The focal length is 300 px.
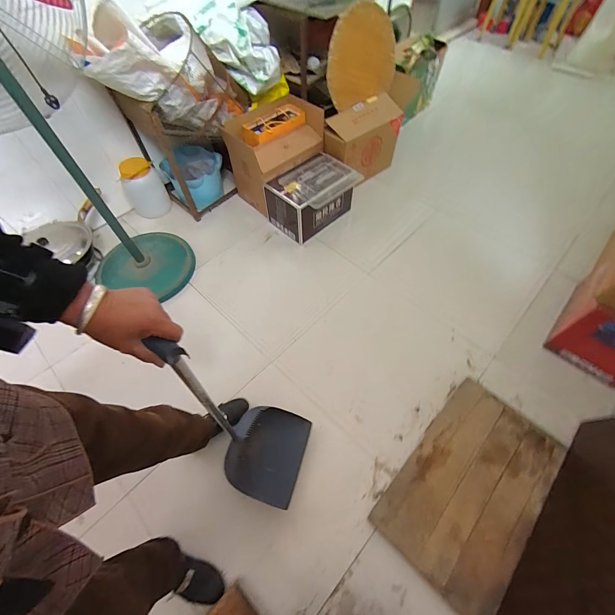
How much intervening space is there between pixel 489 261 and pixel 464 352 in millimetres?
553

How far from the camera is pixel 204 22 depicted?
134.0 centimetres

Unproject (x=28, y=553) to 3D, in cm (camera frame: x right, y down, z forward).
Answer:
(-27.4, 24.1, 29.6)

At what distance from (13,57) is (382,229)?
144.3 centimetres

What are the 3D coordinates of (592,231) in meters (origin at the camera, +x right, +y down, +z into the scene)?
(1.469, -0.394, 1.554)

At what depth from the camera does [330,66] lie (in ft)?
4.640

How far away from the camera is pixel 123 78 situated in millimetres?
1036

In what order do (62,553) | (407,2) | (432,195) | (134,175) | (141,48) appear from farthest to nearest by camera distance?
(407,2) > (432,195) > (134,175) > (141,48) > (62,553)

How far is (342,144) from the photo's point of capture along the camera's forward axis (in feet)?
4.852

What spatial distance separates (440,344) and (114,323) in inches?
45.63

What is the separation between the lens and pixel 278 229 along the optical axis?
156.9 cm

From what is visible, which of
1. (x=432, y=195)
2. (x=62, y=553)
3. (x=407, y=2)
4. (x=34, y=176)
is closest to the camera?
(x=62, y=553)

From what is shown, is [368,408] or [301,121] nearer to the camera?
[368,408]

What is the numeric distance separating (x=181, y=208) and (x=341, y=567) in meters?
1.759

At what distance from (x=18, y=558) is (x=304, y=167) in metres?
1.559

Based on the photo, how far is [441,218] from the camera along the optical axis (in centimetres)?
163.6

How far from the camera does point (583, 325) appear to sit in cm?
105.0

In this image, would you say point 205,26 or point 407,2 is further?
point 407,2

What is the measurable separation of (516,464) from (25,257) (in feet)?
4.158

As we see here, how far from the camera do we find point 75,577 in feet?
1.174

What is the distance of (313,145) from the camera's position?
60.81 inches

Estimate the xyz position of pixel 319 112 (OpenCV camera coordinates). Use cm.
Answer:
(5.6, -94.6, 146.0)

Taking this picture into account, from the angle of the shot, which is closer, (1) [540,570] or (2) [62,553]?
(2) [62,553]
